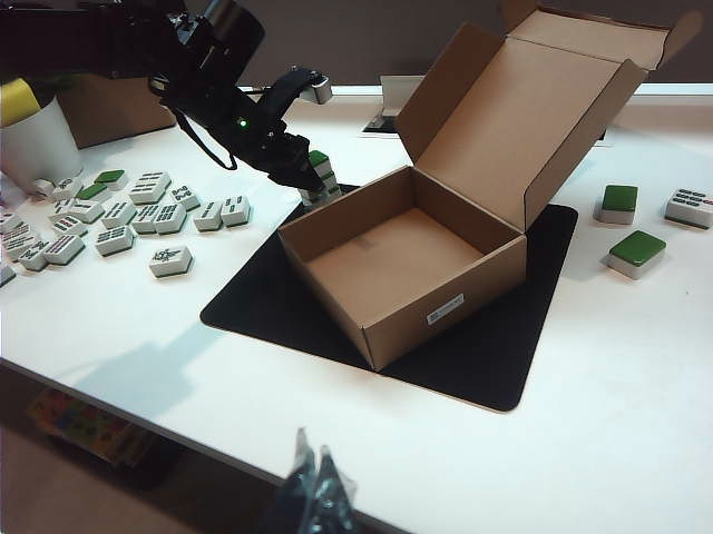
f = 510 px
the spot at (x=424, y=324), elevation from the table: 30 mm
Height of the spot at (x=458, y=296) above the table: 40 mm
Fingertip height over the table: 297 mm
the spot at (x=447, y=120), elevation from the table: 98 mm
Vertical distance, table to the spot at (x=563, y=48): 161 mm
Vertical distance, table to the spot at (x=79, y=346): 0 mm
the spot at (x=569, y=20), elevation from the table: 177 mm
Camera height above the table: 385 mm
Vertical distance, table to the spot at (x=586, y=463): 0 mm
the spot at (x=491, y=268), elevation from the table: 51 mm
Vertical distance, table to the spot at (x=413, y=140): 92 mm
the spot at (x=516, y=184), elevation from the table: 79 mm
